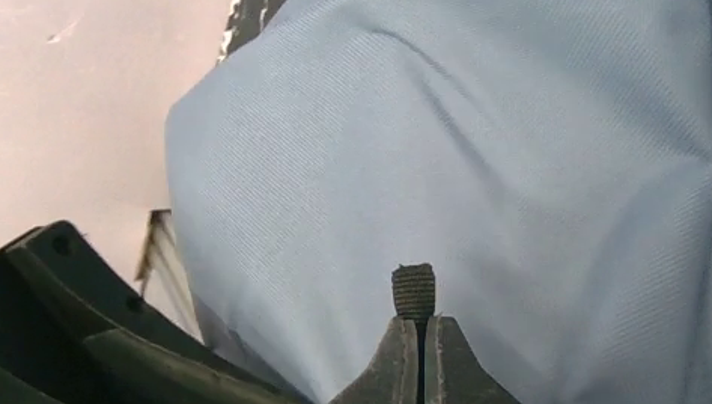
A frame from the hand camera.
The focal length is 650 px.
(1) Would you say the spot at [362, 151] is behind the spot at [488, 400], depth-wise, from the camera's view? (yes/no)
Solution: yes
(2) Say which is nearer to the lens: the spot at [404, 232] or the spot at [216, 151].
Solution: The spot at [404, 232], by the look of it.
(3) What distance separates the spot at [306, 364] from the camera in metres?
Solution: Its depth is about 0.217 m.
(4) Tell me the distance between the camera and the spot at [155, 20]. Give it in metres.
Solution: About 0.608 m.
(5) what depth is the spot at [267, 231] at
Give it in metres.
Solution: Looks like 0.235 m.
